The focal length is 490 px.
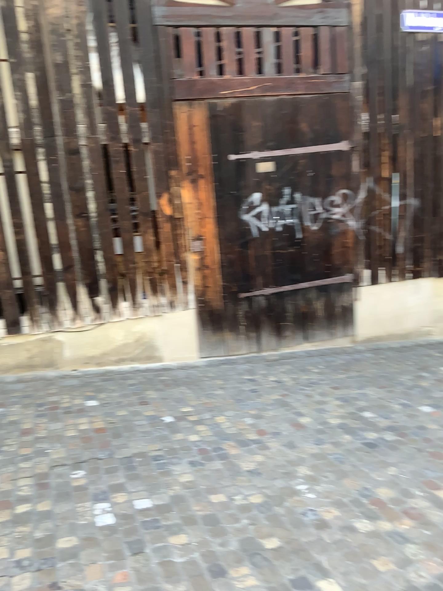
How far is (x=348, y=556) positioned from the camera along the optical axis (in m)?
2.26

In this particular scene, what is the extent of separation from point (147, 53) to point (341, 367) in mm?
3457

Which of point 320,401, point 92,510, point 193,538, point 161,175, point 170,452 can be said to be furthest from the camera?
point 161,175

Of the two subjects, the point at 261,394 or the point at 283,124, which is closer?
the point at 261,394

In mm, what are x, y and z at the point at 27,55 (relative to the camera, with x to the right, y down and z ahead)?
(-1655, -2024, 4176)

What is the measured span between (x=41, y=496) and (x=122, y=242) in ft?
8.28

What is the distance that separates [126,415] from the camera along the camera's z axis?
3732mm

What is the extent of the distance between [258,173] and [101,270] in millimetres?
1810

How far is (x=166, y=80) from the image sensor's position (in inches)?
177

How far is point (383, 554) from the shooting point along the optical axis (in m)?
2.28

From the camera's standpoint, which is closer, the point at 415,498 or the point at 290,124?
the point at 415,498

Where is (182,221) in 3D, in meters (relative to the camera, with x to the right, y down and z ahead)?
(-0.39, -0.70, 4.77)

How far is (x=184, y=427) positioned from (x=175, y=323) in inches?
60.3

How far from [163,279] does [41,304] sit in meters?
1.16

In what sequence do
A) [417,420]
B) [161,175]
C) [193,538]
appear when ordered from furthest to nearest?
[161,175] → [417,420] → [193,538]

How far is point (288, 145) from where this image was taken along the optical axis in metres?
4.93

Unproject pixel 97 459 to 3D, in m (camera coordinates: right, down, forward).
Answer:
(-0.78, 1.04, 3.07)

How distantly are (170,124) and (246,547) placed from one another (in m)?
3.63

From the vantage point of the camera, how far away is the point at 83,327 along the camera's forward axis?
15.4 ft

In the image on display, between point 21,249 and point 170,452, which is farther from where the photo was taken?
point 21,249

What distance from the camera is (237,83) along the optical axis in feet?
15.4

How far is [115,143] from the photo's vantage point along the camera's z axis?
4.46 m

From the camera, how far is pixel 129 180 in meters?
4.56
